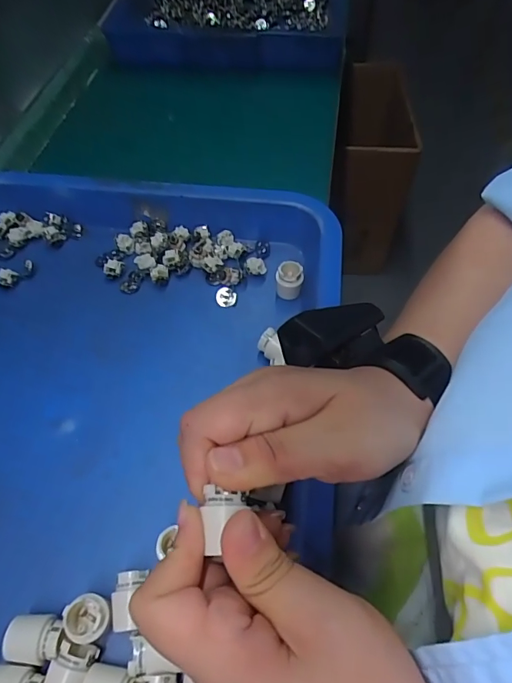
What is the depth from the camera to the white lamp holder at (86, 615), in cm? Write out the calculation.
Edge pixels: (86, 593), (86, 644)
Actual size across the line of sight ≈ 2.6 cm
Apparent size = 644 − 593 = 51 px
Focal length ≈ 460 px
Depth = focal length × actual size ÷ apparent size = 460 × 2.6 ÷ 51 = 23.5 cm
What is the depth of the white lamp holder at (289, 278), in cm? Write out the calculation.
Edge pixels: (289, 260), (289, 300)
Actual size across the line of sight ≈ 3.2 cm
Apparent size = 300 − 260 = 40 px
Depth = focal length × actual size ÷ apparent size = 460 × 3.2 ÷ 40 = 36.8 cm
